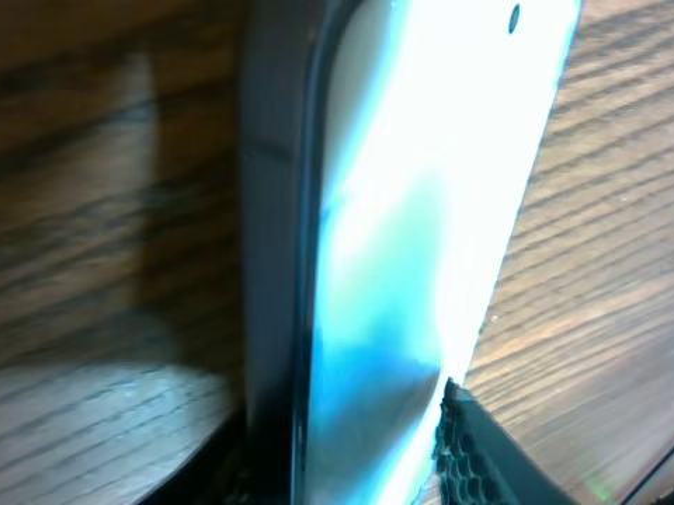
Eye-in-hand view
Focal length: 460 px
1. Estimate how far from the lens the phone near (399, 89) is. In m, please.
The phone near (399, 89) sits about 0.07 m away.
2. In the wrist view, how should the gripper be shifted to sit in line with the phone near (399, 89), in m?
Move the gripper 0.01 m to the right and 0.06 m up.
